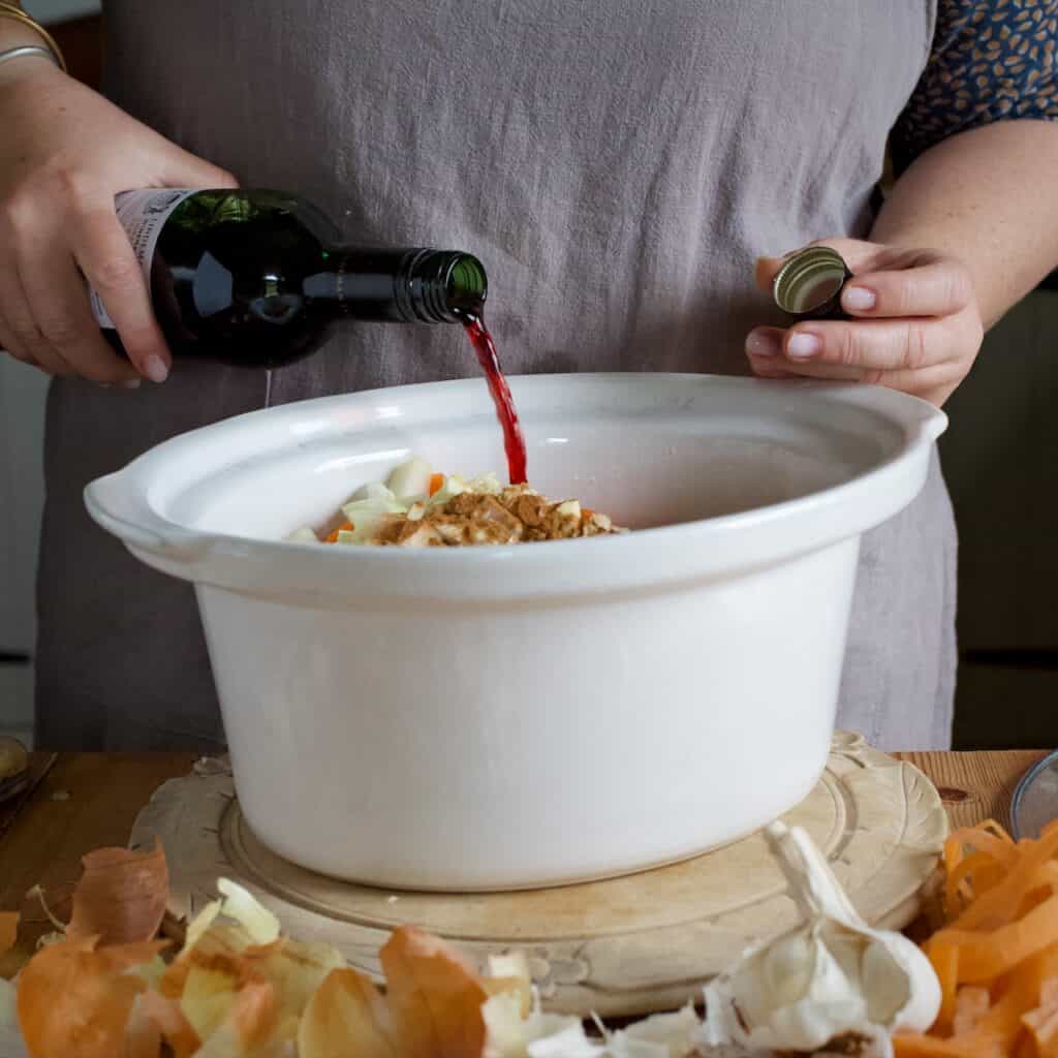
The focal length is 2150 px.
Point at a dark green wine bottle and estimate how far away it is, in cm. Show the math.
Location: (278, 277)
Opposite edges: (91, 293), (485, 297)
Size in the image = sqrt((485 - 91)^2 + (297 - 293)^2) = 394 px
Actual size: about 17.4 cm
Distance from the camera = focal length * actual size / size in the image = 2150 * 17.4 / 394 = 94.9 cm
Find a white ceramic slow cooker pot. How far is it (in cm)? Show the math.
Location: (530, 634)
Opposite edges: (213, 660), (853, 571)
Size in the image = sqrt((853 - 213)^2 + (660 - 571)^2) = 646 px
Actual size: about 23.3 cm
Distance from the camera = focal length * actual size / size in the image = 2150 * 23.3 / 646 = 77.5 cm
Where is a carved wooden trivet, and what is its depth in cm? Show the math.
Location: (593, 918)
Opposite edges: (175, 898), (930, 873)
Size in the image = sqrt((930 - 175)^2 + (898 - 873)^2) = 755 px
Actual size: about 27.7 cm
Distance from the camera = focal length * actual size / size in the image = 2150 * 27.7 / 755 = 78.9 cm
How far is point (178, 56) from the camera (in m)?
1.025
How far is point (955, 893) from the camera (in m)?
0.786
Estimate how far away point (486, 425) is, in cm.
95.2
